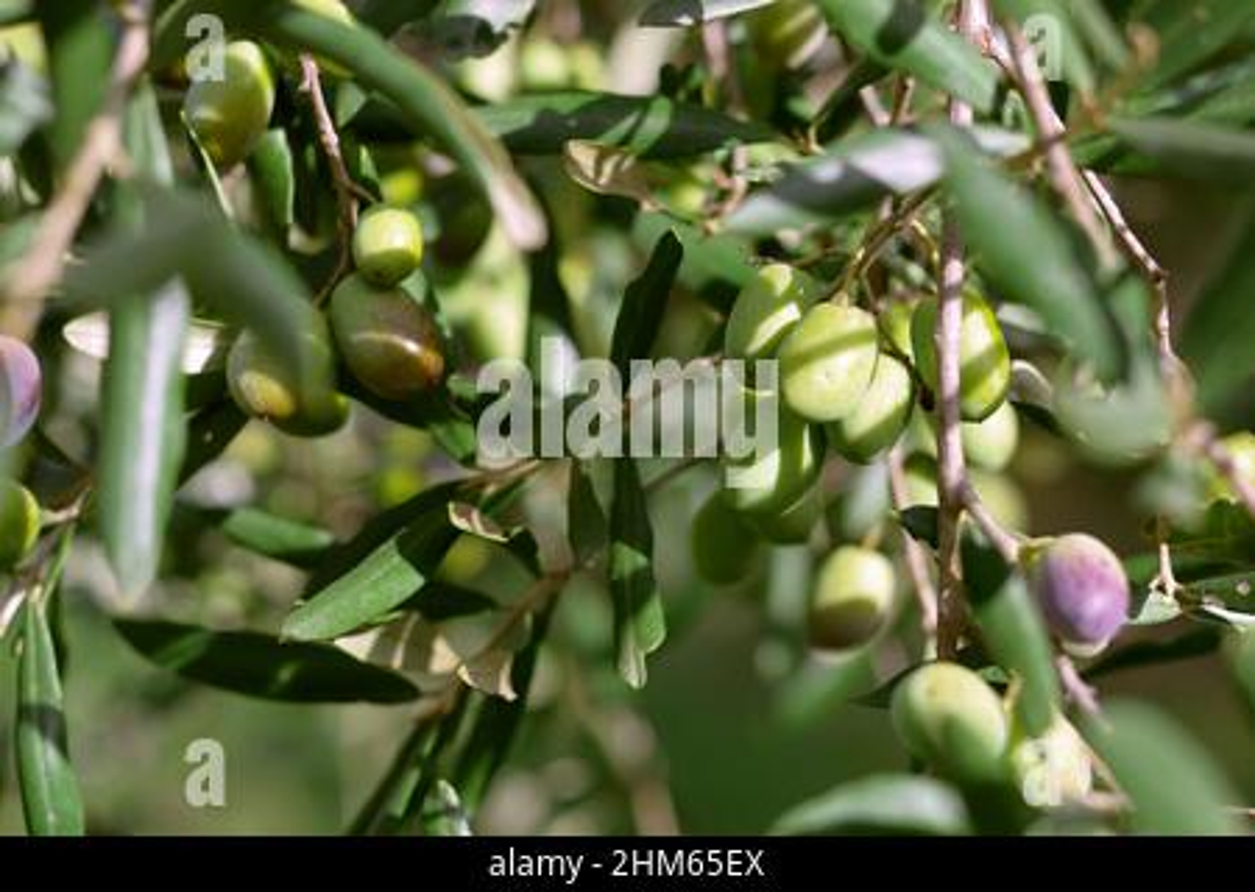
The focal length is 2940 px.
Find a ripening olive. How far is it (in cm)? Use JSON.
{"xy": [971, 355], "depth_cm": 49.0}
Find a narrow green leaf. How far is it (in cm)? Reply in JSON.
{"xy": [143, 391], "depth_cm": 44.0}
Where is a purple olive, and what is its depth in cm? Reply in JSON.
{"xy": [1083, 589], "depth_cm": 45.8}
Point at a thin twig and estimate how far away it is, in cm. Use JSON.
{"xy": [338, 171], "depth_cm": 53.1}
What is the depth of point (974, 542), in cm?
47.1
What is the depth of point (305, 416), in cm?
52.5
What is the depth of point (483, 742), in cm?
60.4
